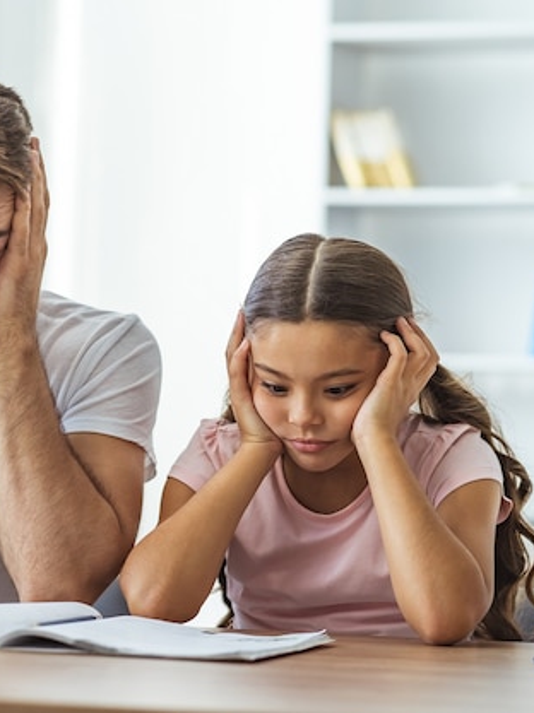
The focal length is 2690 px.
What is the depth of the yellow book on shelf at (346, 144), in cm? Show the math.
Opposite edges: (336, 110), (355, 188)
Actual size ≈ 12.6 cm
Apparent size = √((355 − 336)² + (188 − 110)²) = 80 px
Distance = focal length × actual size / apparent size = 2690 × 12.6 / 80 = 423.7 cm
